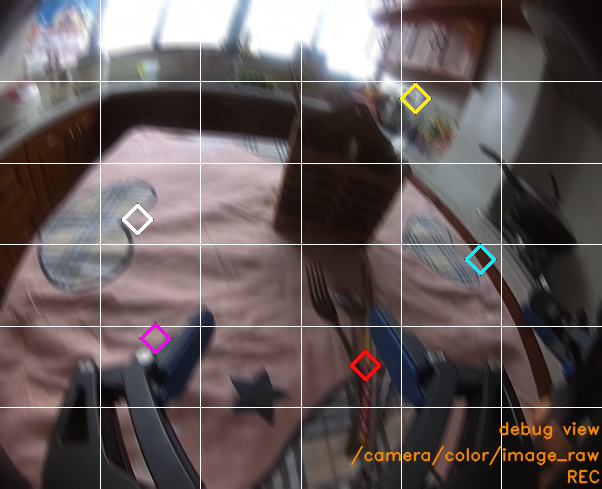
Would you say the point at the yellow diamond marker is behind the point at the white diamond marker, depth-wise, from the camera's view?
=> Yes.
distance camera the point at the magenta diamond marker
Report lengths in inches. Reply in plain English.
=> That's 6.1 inches.
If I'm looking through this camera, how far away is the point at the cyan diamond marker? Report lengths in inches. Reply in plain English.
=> 16.6 inches, roughly.
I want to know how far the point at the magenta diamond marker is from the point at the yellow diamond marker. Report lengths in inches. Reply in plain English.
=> Just about 74.1 inches.
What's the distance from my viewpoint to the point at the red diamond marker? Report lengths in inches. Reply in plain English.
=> Approximately 7.4 inches.
